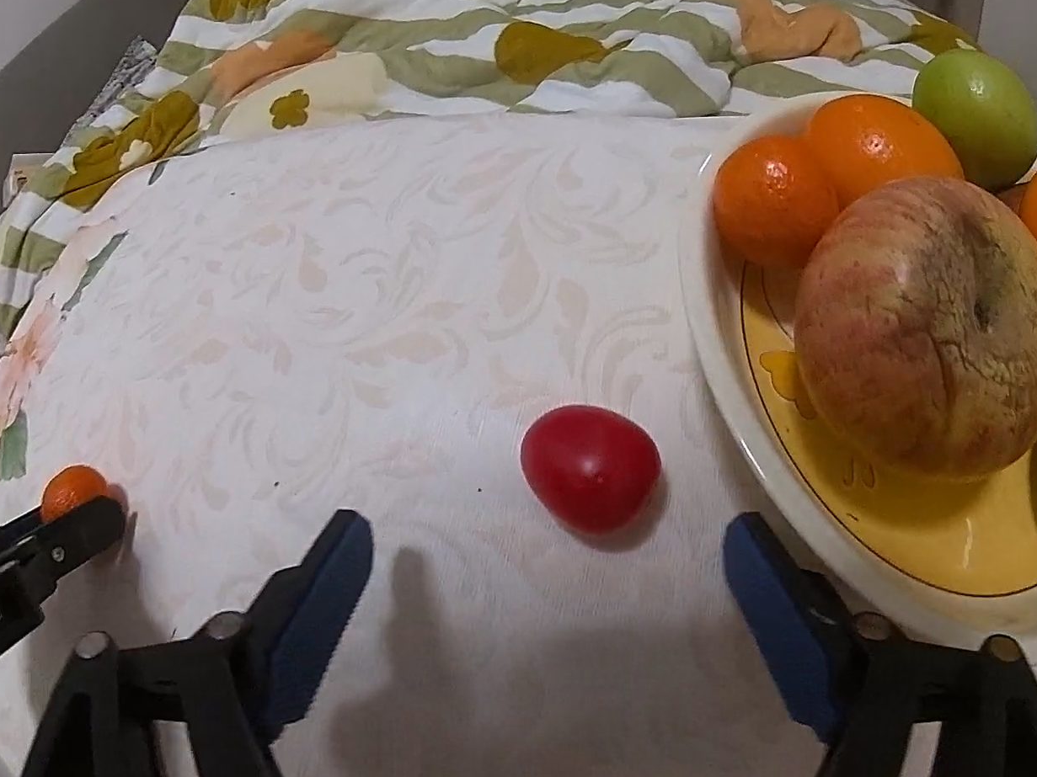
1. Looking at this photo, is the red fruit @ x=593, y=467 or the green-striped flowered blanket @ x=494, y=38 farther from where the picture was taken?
green-striped flowered blanket
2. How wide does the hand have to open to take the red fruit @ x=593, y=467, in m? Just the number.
0.032
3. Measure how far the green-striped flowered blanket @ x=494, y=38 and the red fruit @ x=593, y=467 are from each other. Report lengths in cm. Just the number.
62.9
